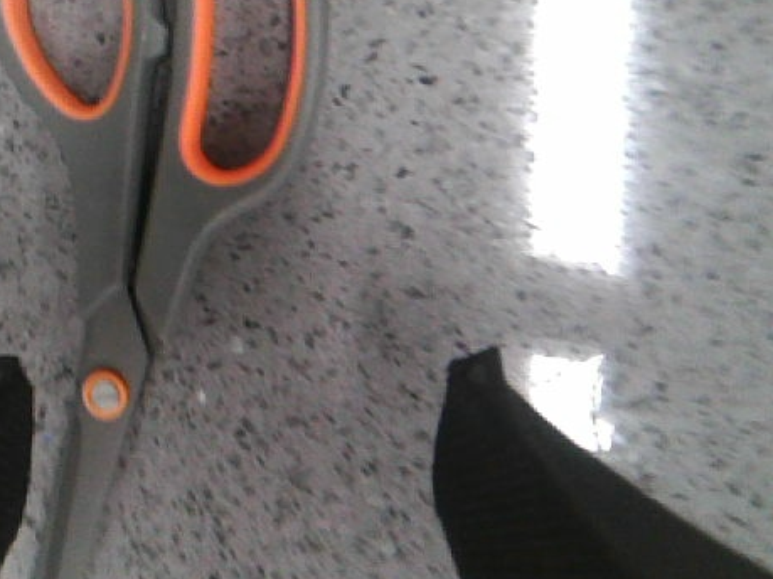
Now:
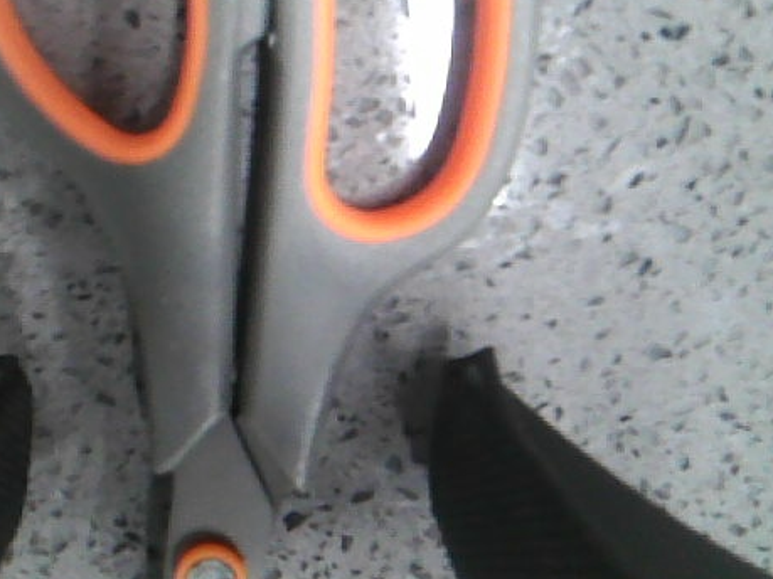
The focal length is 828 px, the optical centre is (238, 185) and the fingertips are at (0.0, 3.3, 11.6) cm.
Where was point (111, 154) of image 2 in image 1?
[71, 113]
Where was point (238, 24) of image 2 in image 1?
[148, 44]
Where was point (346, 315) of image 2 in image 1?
[201, 232]
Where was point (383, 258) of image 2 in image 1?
[227, 198]
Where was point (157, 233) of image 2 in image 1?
[93, 165]
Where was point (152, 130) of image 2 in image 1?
[97, 102]
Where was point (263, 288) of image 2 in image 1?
[151, 208]
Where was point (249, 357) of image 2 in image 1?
[141, 253]
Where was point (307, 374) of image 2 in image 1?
[174, 267]
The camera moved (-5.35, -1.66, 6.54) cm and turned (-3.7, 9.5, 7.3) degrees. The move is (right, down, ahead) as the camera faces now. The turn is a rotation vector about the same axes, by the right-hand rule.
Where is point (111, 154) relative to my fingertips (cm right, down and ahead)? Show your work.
In image 1: (71, 113)
Lens distortion: small
Without the rotation = (71, 113) rotated by (3.7, -9.5, -7.3) degrees = (-92, 86)
Parallax in x = -92 - 111 = -203 px
Pixels from centre = -92 - 238 = -330 px
Depth = (focal length * move right - pixels from centre * move ahead) / parallax = (828 * (-5.35) - (-330) * 6.54) / (-203) = (-4429.8 - (-2158.2)) / (-203) = -2271.6 / (-203) = 11.2 cm
Right of the camera = (x - centre x) * depth / focal length = (111 - 238) * 11.2 / 828 = -1.7 cm
Down from the camera = (y - centre y) * depth / focal length = (154 - 185) * 11.2 / 828 = -0.4 cm
Offset = (right, down, depth) - fingertips = (-1.7, -0.4, 11.2) - (0.0, 3.3, 11.6) = (-1.7, -3.7, -0.4) cm
Between the fingers? no
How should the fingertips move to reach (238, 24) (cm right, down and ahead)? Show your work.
In image 1: (148, 44)
Lens distortion: small
Without the rotation = (148, 44) rotated by (3.7, -9.5, -7.3) degrees = (-18, 5)
Parallax in x = -18 - 238 = -256 px
Pixels from centre = -18 - 238 = -256 px
Depth = (focal length * move right - pixels from centre * move ahead) / parallax = (828 * (-5.35) - (-256) * 6.54) / (-256) = (-4429.8 - (-1674.24)) / (-256) = -2755.56 / (-256) = 10.8 cm
Right of the camera = (x - centre x) * depth / focal length = (238 - 238) * 10.8 / 828 = 0.0 cm
Down from the camera = (y - centre y) * depth / focal length = (24 - 185) * 10.8 / 828 = -2.1 cm
Offset = (right, down, depth) - fingertips = (0.0, -2.1, 10.8) - (0.0, 3.3, 11.6) = (0.0, -5.4, -0.8) cm
Between the fingers? no
